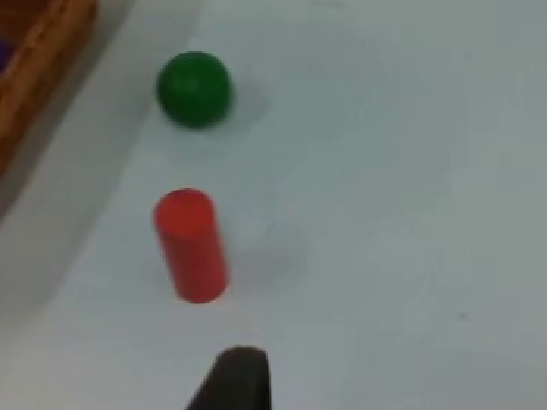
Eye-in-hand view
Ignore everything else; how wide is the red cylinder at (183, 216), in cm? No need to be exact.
Around 3 cm across.
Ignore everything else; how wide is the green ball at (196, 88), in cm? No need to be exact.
Around 4 cm across.
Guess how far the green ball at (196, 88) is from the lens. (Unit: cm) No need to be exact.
Roughly 51 cm.
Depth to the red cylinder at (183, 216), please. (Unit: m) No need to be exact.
Approximately 0.41 m.
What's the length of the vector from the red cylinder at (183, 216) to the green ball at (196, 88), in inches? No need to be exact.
5 in or so.
